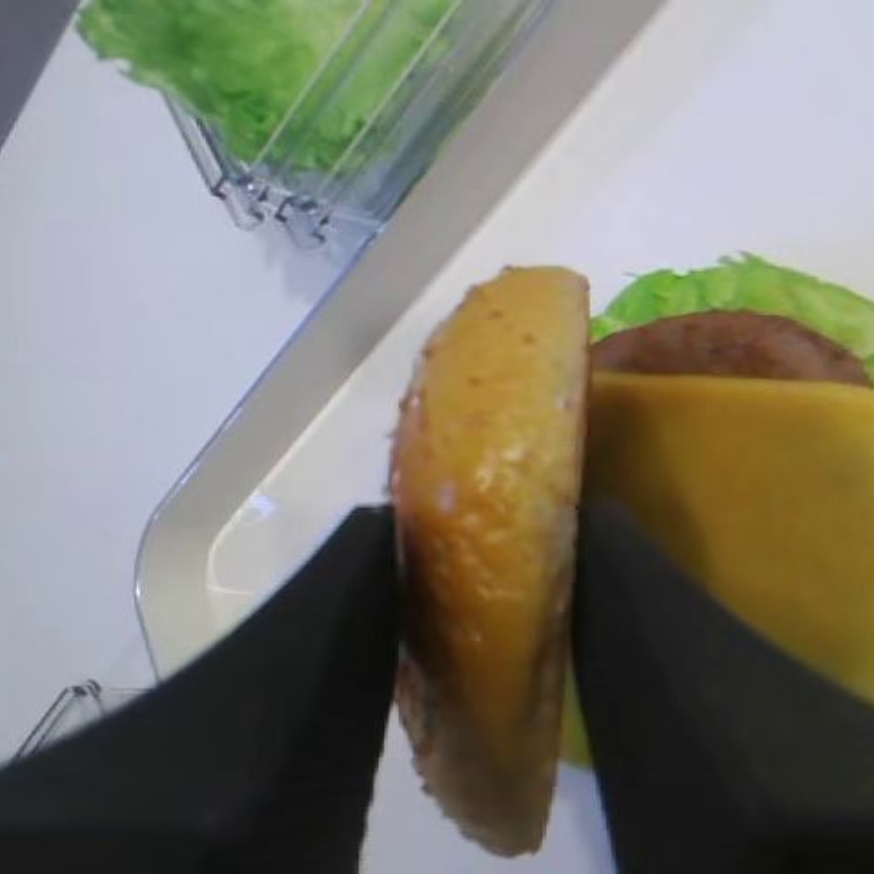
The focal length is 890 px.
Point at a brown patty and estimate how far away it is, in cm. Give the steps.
Location: (720, 345)
Opposite edges: (607, 337), (849, 351)
Size in pixels = sqrt((849 - 607)^2 + (351 - 337)^2) = 242 px
Physical size ≈ 4.8 cm
Distance = focal length * physical size / size in pixels = 890 * 4.8 / 242 = 17.7 cm
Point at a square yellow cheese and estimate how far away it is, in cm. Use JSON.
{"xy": [783, 519], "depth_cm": 16.2}
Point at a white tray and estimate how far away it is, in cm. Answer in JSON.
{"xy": [203, 567], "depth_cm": 35.1}
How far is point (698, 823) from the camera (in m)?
0.06
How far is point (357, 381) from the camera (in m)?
0.31
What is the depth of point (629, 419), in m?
0.18
